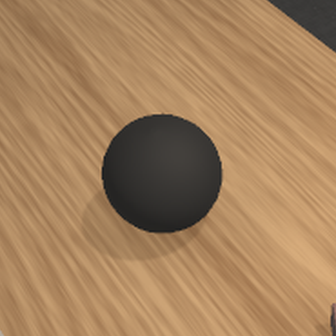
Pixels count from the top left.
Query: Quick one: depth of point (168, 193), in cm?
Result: I'd say 35.8 centimetres.
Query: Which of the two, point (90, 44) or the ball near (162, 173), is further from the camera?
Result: Point (90, 44).
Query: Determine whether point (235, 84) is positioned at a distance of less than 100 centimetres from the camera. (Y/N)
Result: Y
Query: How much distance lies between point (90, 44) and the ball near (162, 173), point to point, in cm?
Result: My estimate is 21.4 centimetres.
